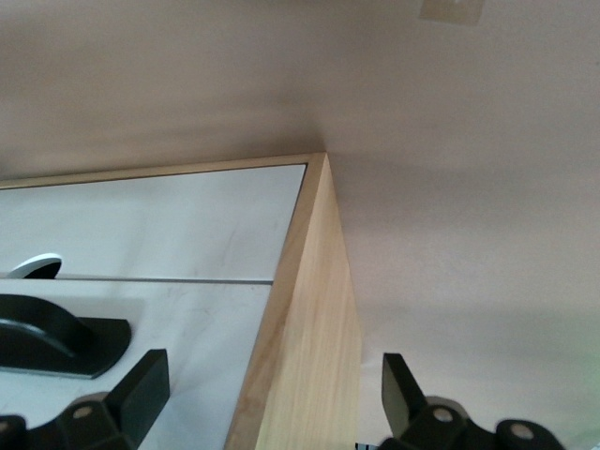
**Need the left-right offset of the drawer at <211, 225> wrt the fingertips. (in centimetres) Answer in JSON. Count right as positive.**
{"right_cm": -4.1}

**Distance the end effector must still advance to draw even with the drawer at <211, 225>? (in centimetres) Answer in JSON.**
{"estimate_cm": 5.1}

